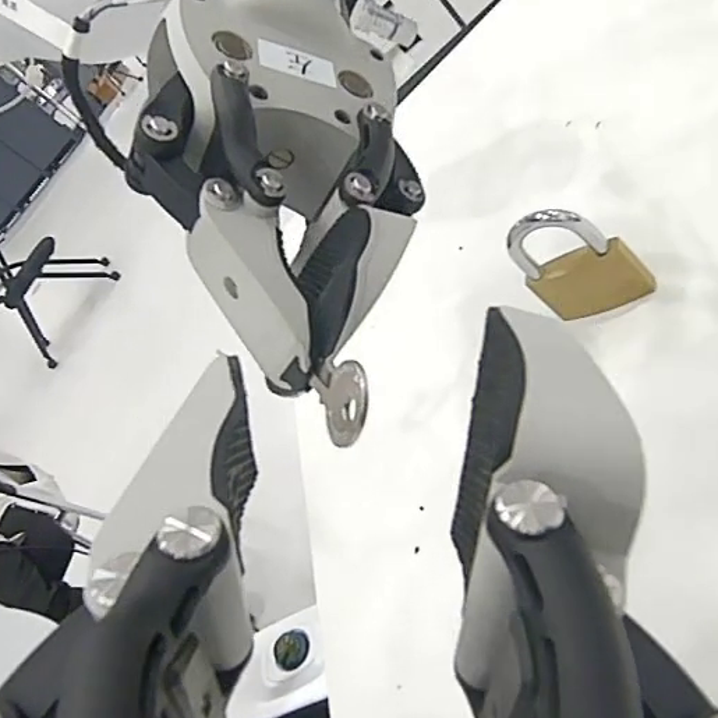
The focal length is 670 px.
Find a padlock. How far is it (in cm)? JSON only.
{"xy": [598, 275], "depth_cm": 28.2}
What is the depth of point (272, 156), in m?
0.204
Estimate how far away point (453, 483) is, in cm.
31.3
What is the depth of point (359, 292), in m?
0.185
